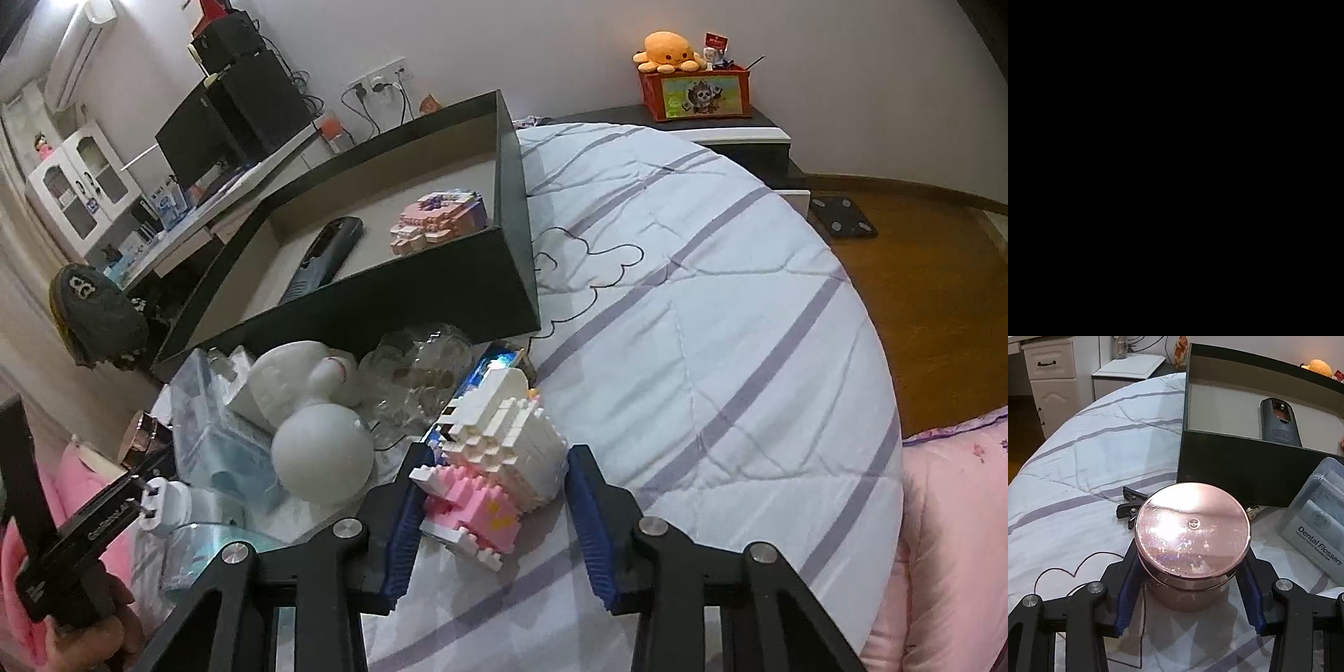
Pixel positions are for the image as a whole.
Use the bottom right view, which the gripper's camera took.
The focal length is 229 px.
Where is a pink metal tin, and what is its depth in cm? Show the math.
Pixel: (1192, 543)
Edges: (1140, 560), (1250, 527)
Size in pixels = √((1250 − 1140)² + (560 − 527)²) = 115 px
Physical size ≈ 4.4 cm
Distance = focal length × physical size ÷ size in pixels = 229 × 4.4 ÷ 115 = 8.8 cm
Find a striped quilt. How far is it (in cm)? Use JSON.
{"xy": [1088, 470], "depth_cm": 16.3}
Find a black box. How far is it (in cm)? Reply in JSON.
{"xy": [1266, 473], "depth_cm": 14.0}
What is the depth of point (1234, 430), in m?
0.227
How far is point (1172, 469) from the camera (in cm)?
17.7
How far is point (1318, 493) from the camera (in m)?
0.111
